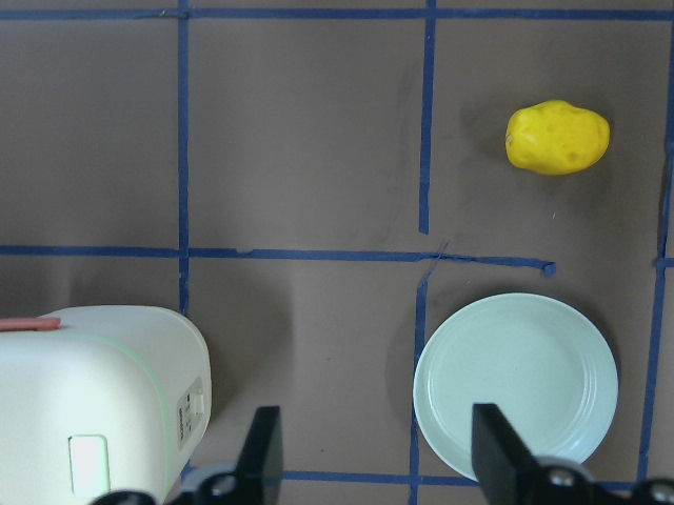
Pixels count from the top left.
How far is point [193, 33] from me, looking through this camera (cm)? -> 45.8 centimeters
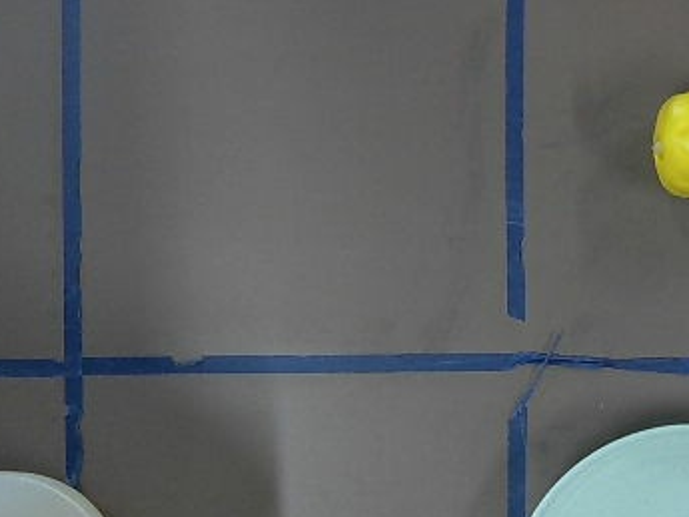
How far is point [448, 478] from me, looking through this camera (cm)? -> 50.7 centimeters
